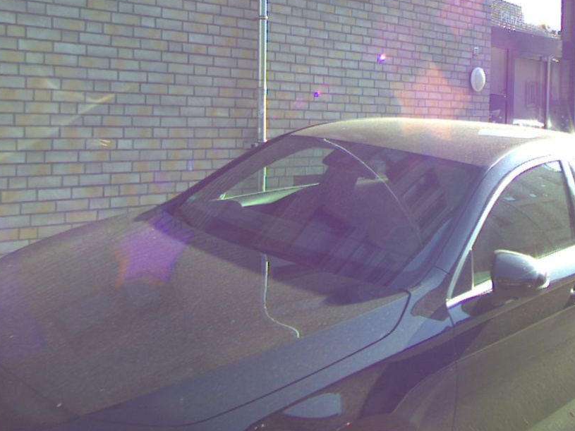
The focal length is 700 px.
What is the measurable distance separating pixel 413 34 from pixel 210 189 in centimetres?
458

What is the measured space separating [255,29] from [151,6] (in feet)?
3.44

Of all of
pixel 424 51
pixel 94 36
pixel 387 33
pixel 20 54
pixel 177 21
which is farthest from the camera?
pixel 424 51

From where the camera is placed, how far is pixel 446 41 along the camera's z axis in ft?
25.3

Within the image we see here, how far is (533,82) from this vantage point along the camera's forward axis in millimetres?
13005

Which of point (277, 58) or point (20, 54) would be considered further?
point (277, 58)

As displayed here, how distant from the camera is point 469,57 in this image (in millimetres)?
8087

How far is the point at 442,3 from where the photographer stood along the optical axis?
7.63 metres

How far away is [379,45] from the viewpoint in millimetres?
6927

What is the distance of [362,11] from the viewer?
6688mm

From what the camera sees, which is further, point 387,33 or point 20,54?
point 387,33

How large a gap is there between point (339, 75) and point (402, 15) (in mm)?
1135

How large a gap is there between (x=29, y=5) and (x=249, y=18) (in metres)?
1.94

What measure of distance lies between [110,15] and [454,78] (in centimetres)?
440

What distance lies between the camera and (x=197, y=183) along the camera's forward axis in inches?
134

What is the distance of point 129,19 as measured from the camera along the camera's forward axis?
4882mm

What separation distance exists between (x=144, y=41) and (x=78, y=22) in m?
0.54

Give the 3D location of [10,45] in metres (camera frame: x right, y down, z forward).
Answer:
(-1.79, -1.05, 4.33)

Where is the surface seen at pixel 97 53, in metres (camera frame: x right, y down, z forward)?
(-1.34, -1.09, 4.76)

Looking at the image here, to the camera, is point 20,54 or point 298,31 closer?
point 20,54

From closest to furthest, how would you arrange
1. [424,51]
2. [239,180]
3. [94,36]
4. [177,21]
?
1. [239,180]
2. [94,36]
3. [177,21]
4. [424,51]

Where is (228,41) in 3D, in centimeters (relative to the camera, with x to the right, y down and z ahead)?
(-48, -135, 553)

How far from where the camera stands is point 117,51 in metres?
4.87
